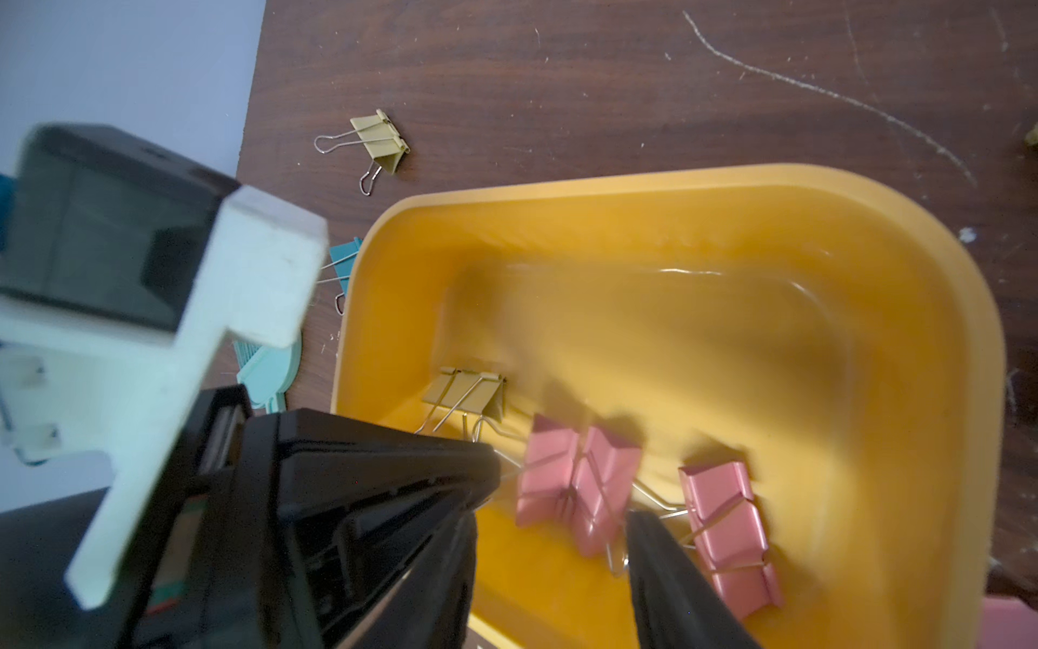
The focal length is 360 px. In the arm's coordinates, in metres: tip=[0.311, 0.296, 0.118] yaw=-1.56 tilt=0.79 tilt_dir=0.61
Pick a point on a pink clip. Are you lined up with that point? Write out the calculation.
Pink clip: pixel (607, 467)
Where the gripper would land if lowered straight down: (629, 471)
Offset right in the picture ≈ -0.009 m
Offset up in the picture ≈ 0.002 m
Picture right, in the arm's axes = (cos(yaw), sin(yaw)) = (cos(-1.56), sin(-1.56)) = (0.011, -1.000)
Picture up, in the arm's axes = (-sin(yaw), cos(yaw)) = (1.000, 0.011)
Move = offset right · picture right + offset up · picture up = -0.009 · (0.011, -1.000) + 0.002 · (1.000, 0.011) = (0.002, 0.009) m
Goal = tip + move = (0.311, 0.296) + (0.002, 0.009) = (0.313, 0.305) m
Distance to move = √(0.002² + 0.009²) = 0.009 m
Lined up (within 0.02 m)? 0.009 < 0.02, so yes
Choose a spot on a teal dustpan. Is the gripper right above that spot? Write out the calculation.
Teal dustpan: pixel (272, 379)
Where the gripper would land if lowered straight down: (629, 471)
Offset right in the picture ≈ -0.363 m
Offset up in the picture ≈ 0.044 m
Picture right, in the arm's axes = (cos(yaw), sin(yaw)) = (cos(-1.56), sin(-1.56)) = (0.011, -1.000)
Picture up, in the arm's axes = (-sin(yaw), cos(yaw)) = (1.000, 0.011)
Move = offset right · picture right + offset up · picture up = -0.363 · (0.011, -1.000) + 0.044 · (1.000, 0.011) = (0.040, 0.363) m
Goal = tip + move = (0.311, 0.296) + (0.040, 0.363) = (0.351, 0.659) m
Distance to move = √(0.040² + 0.363²) = 0.365 m
Lined up (within 0.02 m)? 0.365 ≥ 0.02, so no
